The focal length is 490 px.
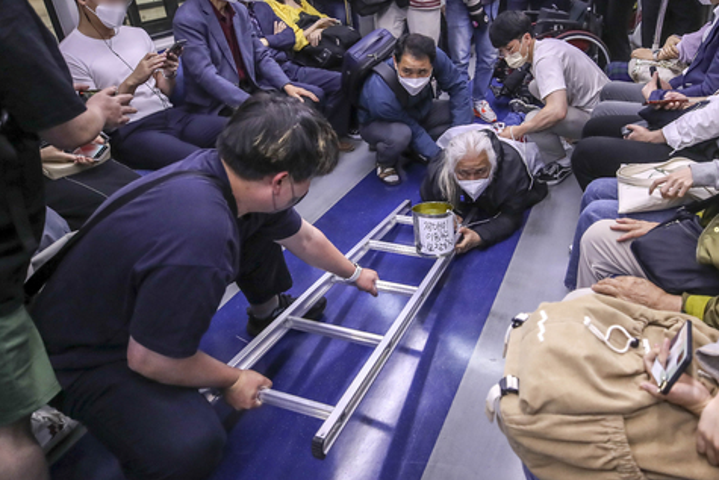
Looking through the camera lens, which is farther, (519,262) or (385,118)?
(385,118)

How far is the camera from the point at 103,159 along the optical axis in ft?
9.40

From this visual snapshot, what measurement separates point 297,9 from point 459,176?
322cm

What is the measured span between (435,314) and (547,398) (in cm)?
141

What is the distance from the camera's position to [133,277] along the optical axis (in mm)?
1483

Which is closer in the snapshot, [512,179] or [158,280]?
[158,280]

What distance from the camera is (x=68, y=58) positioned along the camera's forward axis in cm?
297

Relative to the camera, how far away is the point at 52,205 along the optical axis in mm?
2622

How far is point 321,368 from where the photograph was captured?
7.64ft

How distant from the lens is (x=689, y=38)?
3.25 m

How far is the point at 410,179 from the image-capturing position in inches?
153

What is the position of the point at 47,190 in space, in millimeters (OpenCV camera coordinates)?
(-1502, -263, 2633)

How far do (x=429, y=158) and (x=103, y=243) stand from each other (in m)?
2.77

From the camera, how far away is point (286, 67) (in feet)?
14.9

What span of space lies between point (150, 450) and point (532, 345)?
3.86 ft

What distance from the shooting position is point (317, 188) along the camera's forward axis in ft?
12.7

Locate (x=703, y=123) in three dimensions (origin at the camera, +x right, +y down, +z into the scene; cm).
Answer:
(171, -58, 219)

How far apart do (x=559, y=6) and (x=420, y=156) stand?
3.60 meters

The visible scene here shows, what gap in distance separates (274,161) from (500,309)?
59.7 inches

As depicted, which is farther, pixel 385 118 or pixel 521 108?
pixel 521 108

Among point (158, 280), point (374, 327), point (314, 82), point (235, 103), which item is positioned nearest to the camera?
point (158, 280)

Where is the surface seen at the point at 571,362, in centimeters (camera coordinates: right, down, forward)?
(52, 30, 117)

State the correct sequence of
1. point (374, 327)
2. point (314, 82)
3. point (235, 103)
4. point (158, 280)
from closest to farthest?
1. point (158, 280)
2. point (374, 327)
3. point (235, 103)
4. point (314, 82)
